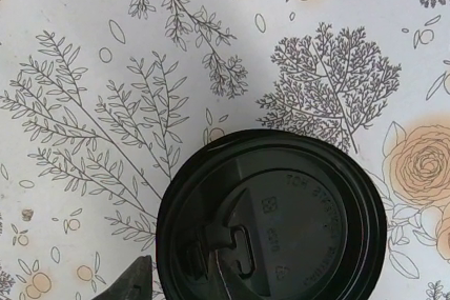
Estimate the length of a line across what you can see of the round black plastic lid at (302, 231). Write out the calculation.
Real size ≈ 9.7 cm
Opposite edges: (156, 243), (385, 225)
Apparent size = √((385 - 156)² + (243 - 225)²) = 230 px
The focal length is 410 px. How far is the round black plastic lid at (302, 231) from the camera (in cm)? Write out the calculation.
Depth = focal length × real size / apparent size = 410 × 9.7 / 230 = 17.3 cm
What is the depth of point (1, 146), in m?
0.199
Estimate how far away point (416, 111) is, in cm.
18.6
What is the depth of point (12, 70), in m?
0.190
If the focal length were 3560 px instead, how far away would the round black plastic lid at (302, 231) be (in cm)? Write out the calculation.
Depth = focal length × real size / apparent size = 3560 × 9.7 / 230 = 150.1 cm
